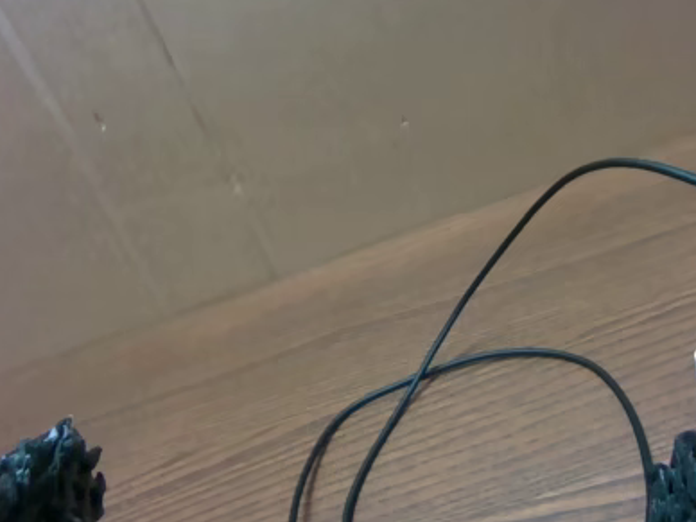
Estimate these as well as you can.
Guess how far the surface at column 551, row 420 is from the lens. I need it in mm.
331 millimetres
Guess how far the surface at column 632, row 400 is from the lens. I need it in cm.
31.8 centimetres
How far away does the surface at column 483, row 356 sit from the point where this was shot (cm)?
40.1 centimetres
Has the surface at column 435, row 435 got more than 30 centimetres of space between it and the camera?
yep
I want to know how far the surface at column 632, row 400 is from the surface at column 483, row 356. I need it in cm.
10.6 centimetres
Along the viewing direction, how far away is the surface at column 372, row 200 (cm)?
62.4 centimetres
